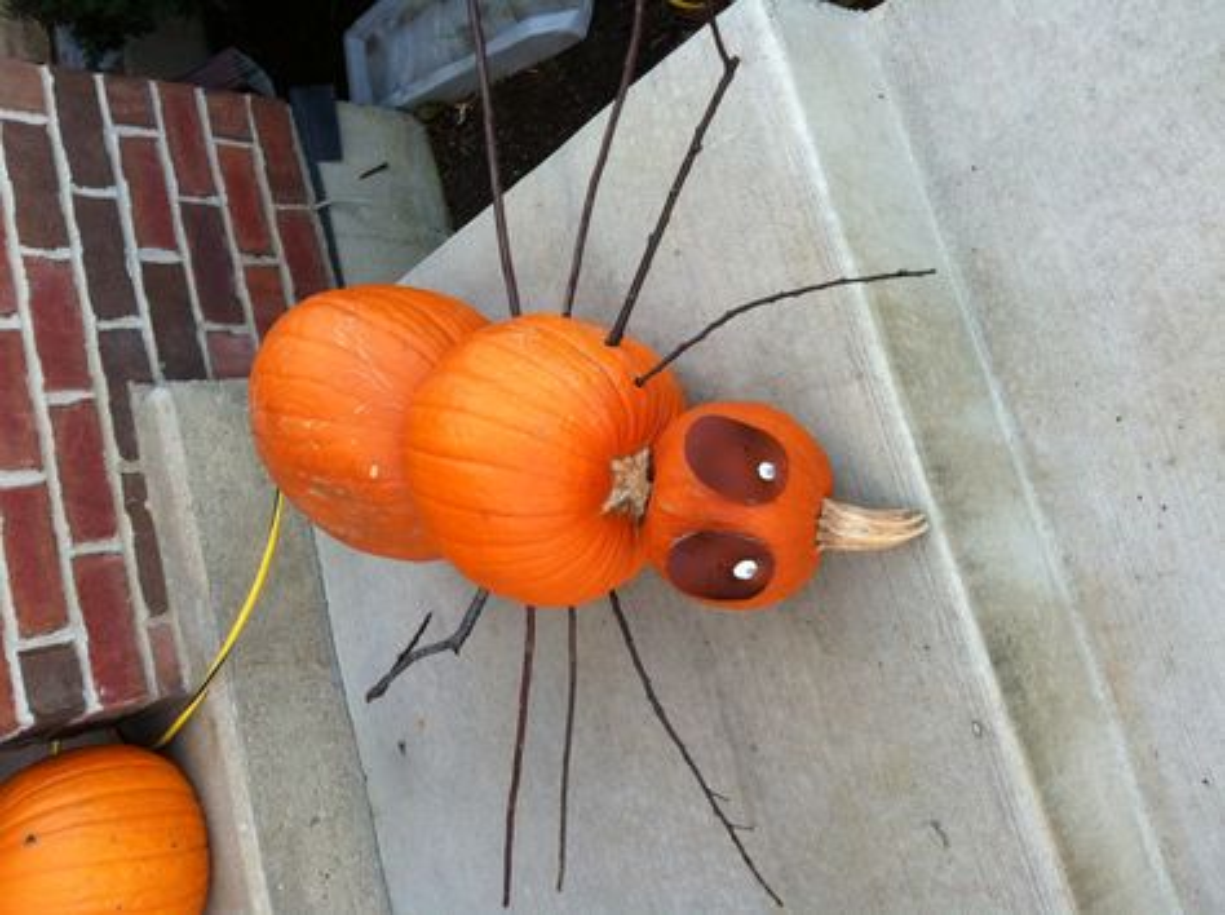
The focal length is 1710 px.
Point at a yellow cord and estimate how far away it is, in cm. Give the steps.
Pixel: (233, 629)
Endpoints: (161, 748), (282, 497)
Size in pixels = √((282 − 161)² + (748 − 497)²) = 279 px
Physical size ≈ 37.5 cm
Distance = focal length × physical size ÷ size in pixels = 1710 × 37.5 ÷ 279 = 229.8 cm
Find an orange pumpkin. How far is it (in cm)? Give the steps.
Pixel: (538, 458)
Endpoints: (528, 603), (549, 316)
Size in pixels = √((549 − 528)² + (603 − 316)²) = 288 px
Physical size ≈ 27.3 cm
Distance = focal length × physical size ÷ size in pixels = 1710 × 27.3 ÷ 288 = 162.1 cm
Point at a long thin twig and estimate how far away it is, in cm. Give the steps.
Pixel: (675, 187)
Endpoints: (613, 345), (717, 19)
Size in pixels = √((717 − 613)² + (345 − 19)²) = 342 px
Physical size ≈ 32.4 cm
Distance = focal length × physical size ÷ size in pixels = 1710 × 32.4 ÷ 342 = 162.0 cm
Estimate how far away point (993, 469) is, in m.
1.75
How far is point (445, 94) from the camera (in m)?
2.86
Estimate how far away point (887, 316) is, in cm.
172.6
